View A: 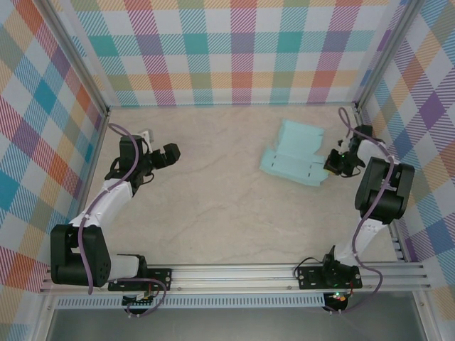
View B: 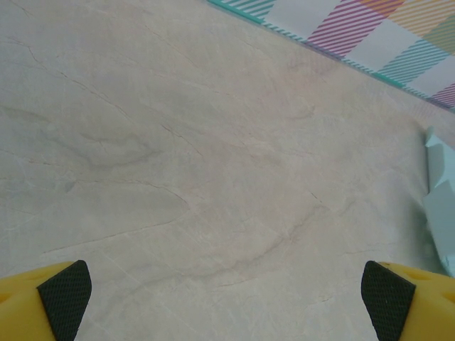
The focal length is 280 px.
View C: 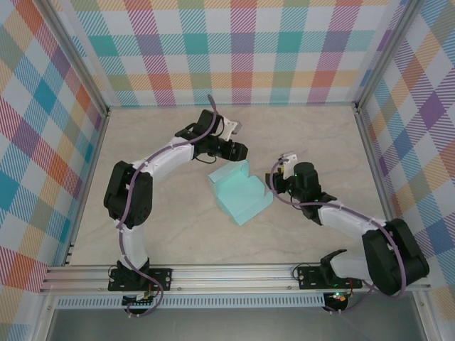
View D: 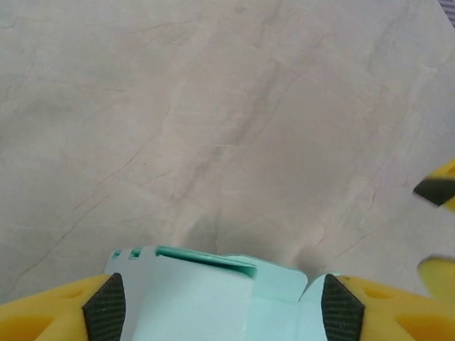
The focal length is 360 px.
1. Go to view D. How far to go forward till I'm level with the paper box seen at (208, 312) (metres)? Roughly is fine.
0.02
